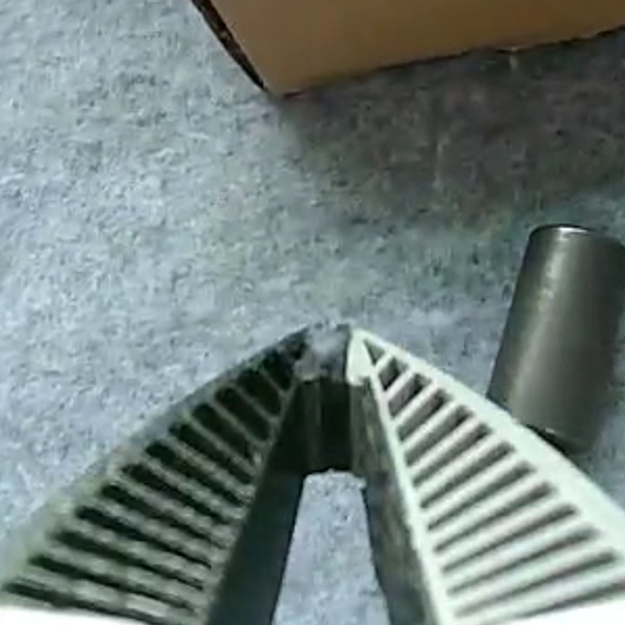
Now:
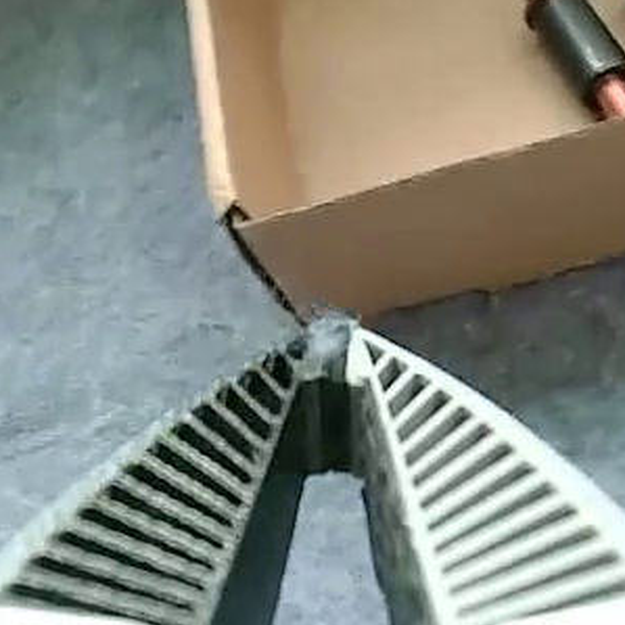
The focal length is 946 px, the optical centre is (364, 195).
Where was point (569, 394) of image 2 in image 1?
[610, 195]
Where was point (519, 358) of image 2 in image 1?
[544, 143]
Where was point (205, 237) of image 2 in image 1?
out of view
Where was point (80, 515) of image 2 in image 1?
on the gripper
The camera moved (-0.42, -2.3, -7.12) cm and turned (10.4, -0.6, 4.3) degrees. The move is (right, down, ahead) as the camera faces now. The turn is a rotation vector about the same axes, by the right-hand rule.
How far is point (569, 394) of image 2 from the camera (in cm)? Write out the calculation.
In image 1: (610, 195)
Lens distortion: small
Corrected for the turn = (610, 195) rotated by (-10.4, 0.6, -4.3) degrees = (630, 349)
Parallax in x = 630 - 569 = 61 px
Pixels from centre = 630 - 364 = 266 px
Depth = (focal length * move right - pixels from centre * move ahead) / parallax = (946 * (-0.42) - 266 * (-7.12)) / 61 = (-397.32 - (-1893.92)) / 61 = 1496.6 / 61 = 24.5 cm
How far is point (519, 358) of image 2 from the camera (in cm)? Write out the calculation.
In image 1: (544, 143)
Lens distortion: small
Corrected for the turn = (544, 143) rotated by (-10.4, 0.6, -4.3) degrees = (557, 301)
Parallax in y = 301 - 358 = -57 px
Pixels from centre = 301 - 195 = 106 px
Depth = (focal length * move down - pixels from centre * move ahead) / parallax = (946 * (-2.3) - 106 * (-7.12)) / (-57) = (-2175.8 - (-754.72)) / (-57) = -1421.08 / (-57) = 24.9 cm
